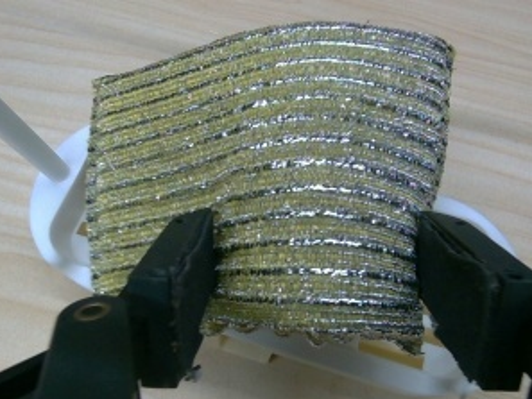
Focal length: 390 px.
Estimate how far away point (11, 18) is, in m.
0.201
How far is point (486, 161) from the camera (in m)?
0.175
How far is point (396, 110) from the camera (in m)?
0.086
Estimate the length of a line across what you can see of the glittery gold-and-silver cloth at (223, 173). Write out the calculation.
Real size ~ 9.0 cm
Edges: (88, 160), (436, 194)
Size in the image = sqrt((436 - 88)**2 + (194 - 160)**2) = 350 px
